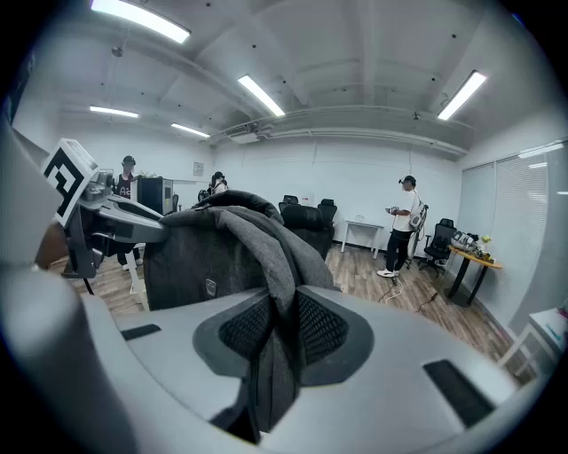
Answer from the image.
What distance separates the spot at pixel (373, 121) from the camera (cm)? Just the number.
238.4
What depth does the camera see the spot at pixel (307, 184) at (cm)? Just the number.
358.8
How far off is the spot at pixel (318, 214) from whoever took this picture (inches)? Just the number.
38.3
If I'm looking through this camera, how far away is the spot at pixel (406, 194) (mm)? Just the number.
2485
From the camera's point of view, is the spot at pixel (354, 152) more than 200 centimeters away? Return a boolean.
True
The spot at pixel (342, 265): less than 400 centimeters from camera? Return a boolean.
True
